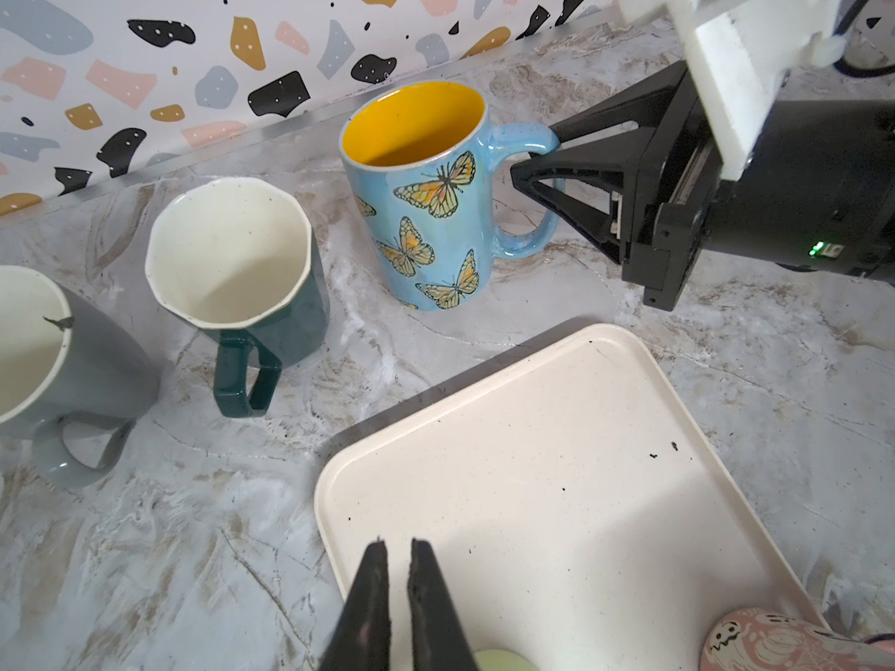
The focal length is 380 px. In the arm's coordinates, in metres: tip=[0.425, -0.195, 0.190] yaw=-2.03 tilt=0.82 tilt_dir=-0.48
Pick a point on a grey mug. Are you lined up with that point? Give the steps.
Grey mug: pixel (14, 356)
Going straight down, the gripper lands at: (392, 527)
Gap right in the image ≈ -0.227 m
Gap up in the image ≈ 0.094 m
Image right, in the arm's axes = (cos(yaw), sin(yaw)) = (cos(-2.03), sin(-2.03)) = (-0.443, -0.896)
Image up, in the arm's axes = (-sin(yaw), cos(yaw)) = (0.896, -0.443)
Move = gap right * image right + gap up * image up = -0.227 * (-0.443, -0.896) + 0.094 * (0.896, -0.443) = (0.185, 0.162) m
Goal = tip + move = (0.425, -0.195) + (0.185, 0.162) = (0.610, -0.033) m
Length of the move = sqrt(0.185^2 + 0.162^2) = 0.246 m
Lined up (within 0.02 m)? 0.246 >= 0.02, so no
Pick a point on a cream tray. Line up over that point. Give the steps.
Cream tray: pixel (542, 463)
Going straight down, the gripper lands at: (392, 527)
Gap right in the image ≈ 0.109 m
Gap up in the image ≈ 0.039 m
Image right, in the arm's axes = (cos(yaw), sin(yaw)) = (cos(-2.03), sin(-2.03)) = (-0.443, -0.896)
Image up, in the arm's axes = (-sin(yaw), cos(yaw)) = (0.896, -0.443)
Move = gap right * image right + gap up * image up = 0.109 * (-0.443, -0.896) + 0.039 * (0.896, -0.443) = (-0.013, -0.115) m
Goal = tip + move = (0.425, -0.195) + (-0.013, -0.115) = (0.412, -0.310) m
Length of the move = sqrt((-0.013)^2 + (-0.115)^2) = 0.116 m
Lined up already (within 0.02 m)? 0.116 >= 0.02, so no
